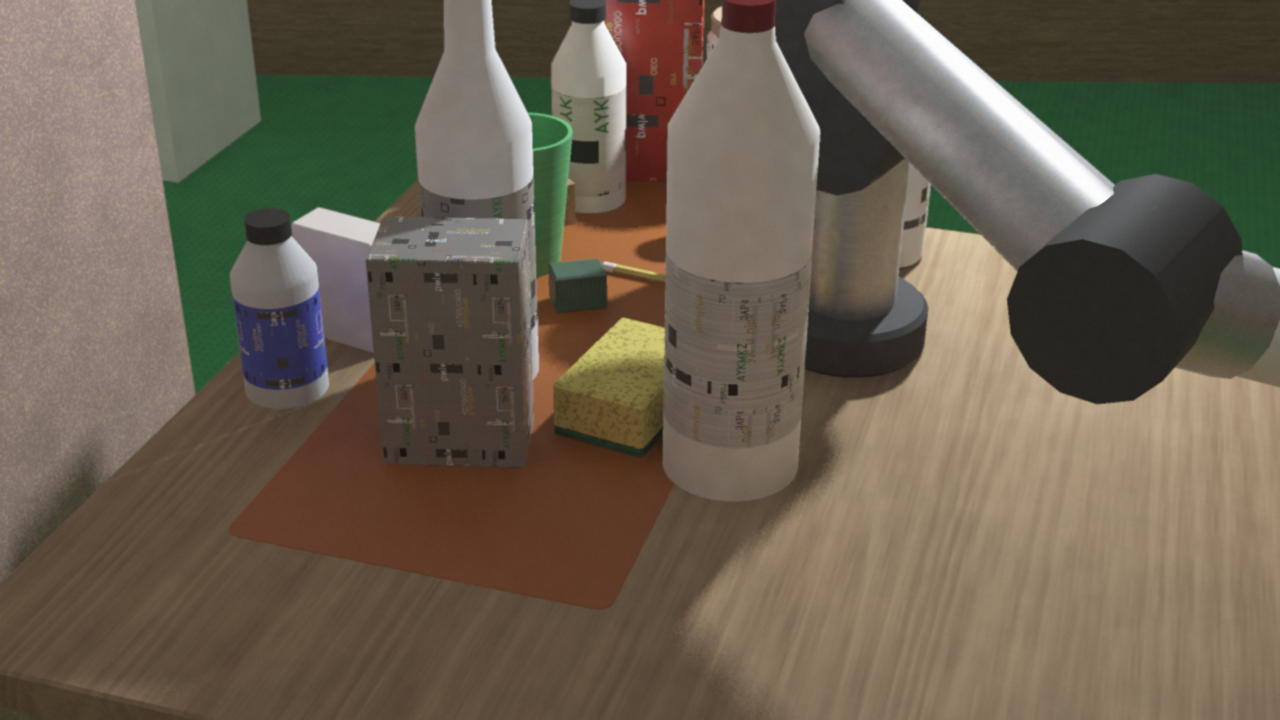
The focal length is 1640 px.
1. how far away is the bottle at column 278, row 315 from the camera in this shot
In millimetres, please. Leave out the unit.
1086
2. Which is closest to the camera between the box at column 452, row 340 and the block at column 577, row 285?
box
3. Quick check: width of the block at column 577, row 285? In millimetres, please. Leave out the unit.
43
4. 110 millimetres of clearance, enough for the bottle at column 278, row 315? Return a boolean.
true
